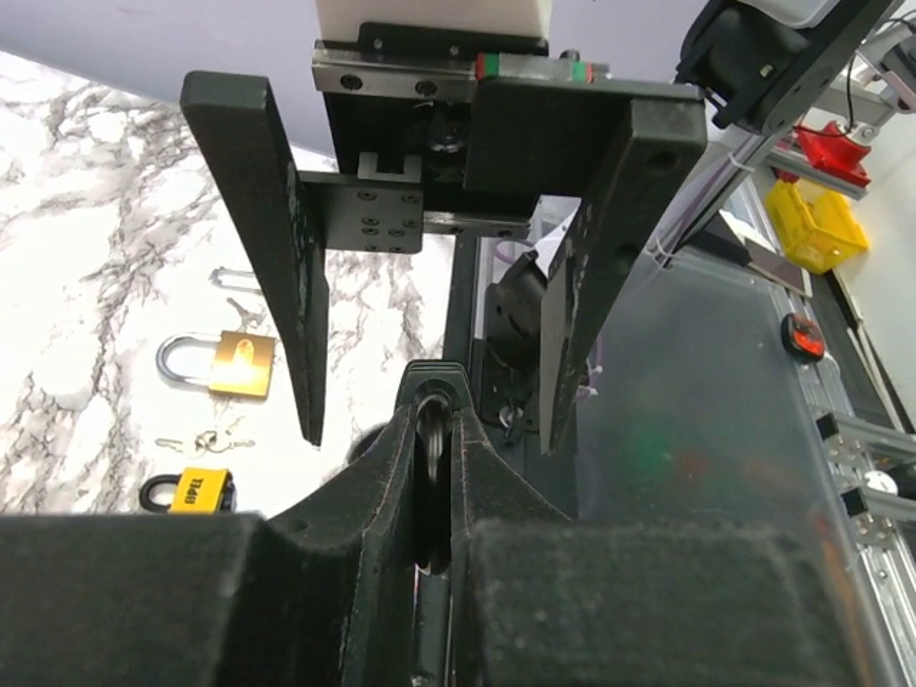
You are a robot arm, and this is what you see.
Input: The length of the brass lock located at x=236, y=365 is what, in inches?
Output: 4.1 inches
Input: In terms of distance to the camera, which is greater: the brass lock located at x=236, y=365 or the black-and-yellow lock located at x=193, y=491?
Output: the brass lock
